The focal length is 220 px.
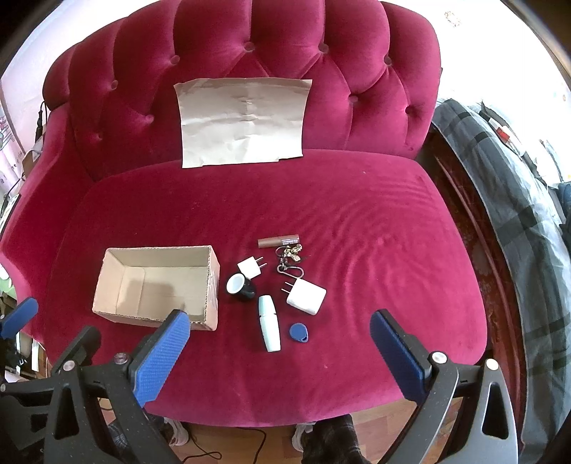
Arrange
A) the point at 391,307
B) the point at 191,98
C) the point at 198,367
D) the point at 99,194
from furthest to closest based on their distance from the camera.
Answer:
the point at 99,194, the point at 191,98, the point at 391,307, the point at 198,367

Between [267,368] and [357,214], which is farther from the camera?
[357,214]

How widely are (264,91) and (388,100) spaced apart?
0.328 meters

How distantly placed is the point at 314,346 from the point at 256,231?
0.230 metres

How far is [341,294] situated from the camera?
359 millimetres

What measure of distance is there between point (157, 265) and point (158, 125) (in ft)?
1.245

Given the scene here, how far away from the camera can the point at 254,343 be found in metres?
0.316

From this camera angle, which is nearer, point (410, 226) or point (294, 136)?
point (410, 226)

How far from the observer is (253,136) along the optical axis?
498 mm

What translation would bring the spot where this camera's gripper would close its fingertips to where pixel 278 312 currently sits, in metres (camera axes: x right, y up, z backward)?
(-0.006, -0.068, -0.213)

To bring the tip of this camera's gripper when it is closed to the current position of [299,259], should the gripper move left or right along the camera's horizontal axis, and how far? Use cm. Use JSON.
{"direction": "right", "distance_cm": 3.1}

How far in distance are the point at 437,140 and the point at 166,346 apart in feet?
3.210

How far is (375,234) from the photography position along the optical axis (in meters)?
0.416

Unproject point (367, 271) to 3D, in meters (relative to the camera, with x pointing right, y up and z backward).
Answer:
(0.156, -0.044, -0.380)

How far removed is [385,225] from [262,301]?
0.297 metres

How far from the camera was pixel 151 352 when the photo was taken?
7.0 cm

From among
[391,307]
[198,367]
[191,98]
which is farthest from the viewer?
[191,98]

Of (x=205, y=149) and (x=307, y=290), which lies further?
(x=205, y=149)

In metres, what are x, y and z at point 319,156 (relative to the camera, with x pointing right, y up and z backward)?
(0.098, 0.236, -0.527)

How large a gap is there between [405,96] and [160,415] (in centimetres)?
90.4

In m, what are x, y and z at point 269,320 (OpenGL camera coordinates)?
(-0.017, -0.108, -0.315)

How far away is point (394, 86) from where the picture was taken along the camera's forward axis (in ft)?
1.330

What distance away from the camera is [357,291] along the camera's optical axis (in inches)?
14.27

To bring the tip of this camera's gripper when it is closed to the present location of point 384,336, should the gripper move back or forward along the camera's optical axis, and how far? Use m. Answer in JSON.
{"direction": "back", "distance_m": 0.037}

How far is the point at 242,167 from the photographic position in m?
0.497

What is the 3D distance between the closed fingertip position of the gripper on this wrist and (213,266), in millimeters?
218

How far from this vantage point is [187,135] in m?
0.463
